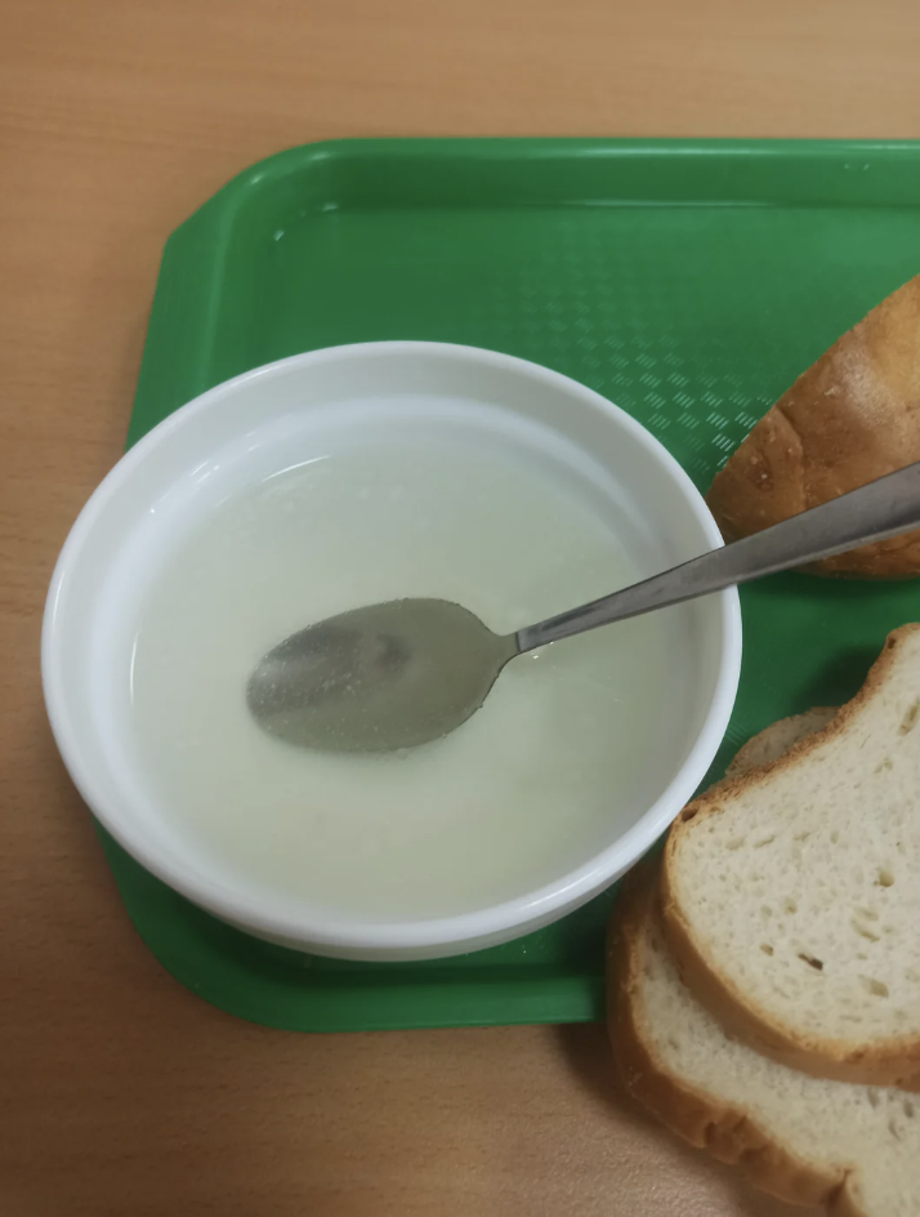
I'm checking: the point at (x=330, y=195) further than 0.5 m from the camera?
No.
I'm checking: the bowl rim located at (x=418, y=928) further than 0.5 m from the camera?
No.
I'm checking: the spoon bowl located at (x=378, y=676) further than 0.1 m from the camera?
Yes.
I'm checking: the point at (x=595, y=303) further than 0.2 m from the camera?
Yes.
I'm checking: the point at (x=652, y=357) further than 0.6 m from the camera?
No.
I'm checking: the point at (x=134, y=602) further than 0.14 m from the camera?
Yes.
